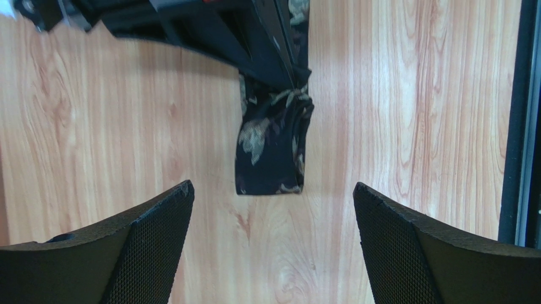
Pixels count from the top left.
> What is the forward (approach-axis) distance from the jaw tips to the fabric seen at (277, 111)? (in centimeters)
around 6.8 centimeters
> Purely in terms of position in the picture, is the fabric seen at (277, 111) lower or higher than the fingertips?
higher
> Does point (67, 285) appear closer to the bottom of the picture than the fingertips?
yes
